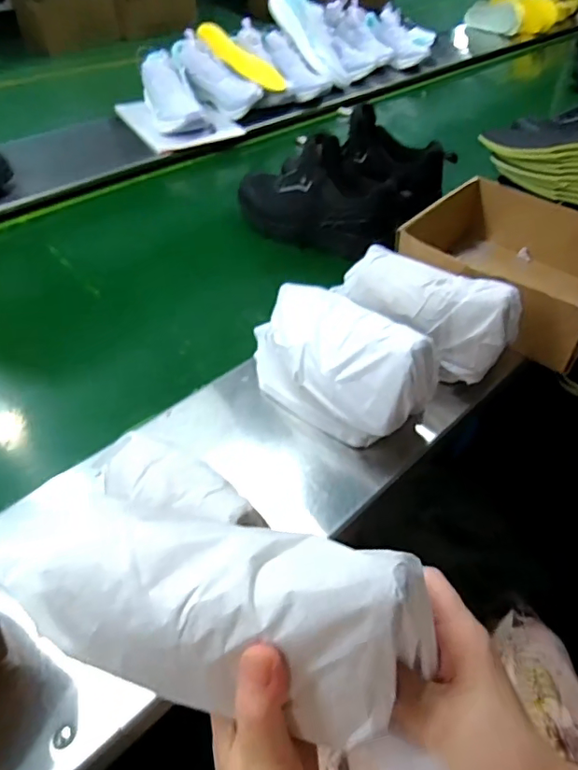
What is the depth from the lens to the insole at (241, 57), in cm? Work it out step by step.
Opposite edges: (197, 27), (283, 91)
Real size across the line of sight ≈ 23.6 cm
Size in the image = sqrt((283 - 197)^2 + (91 - 27)^2) = 107 px
Focal length ≈ 520 px
Depth = focal length * real size / size in the image = 520 * 23.6 / 107 = 114.7 cm
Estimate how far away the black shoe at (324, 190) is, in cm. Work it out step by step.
Opposite edges: (238, 200), (400, 200)
Real size across the line of sight ≈ 25.7 cm
Size in the image = 400 - 238 = 162 px
Depth = focal length * real size / size in the image = 520 * 25.7 / 162 = 82.5 cm
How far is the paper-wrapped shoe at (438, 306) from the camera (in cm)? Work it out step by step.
Opposite edges: (372, 245), (500, 356)
Real size across the line of sight ≈ 19.9 cm
Size in the image = sqrt((500 - 372)^2 + (356 - 245)^2) = 169 px
Depth = focal length * real size / size in the image = 520 * 19.9 / 169 = 61.2 cm
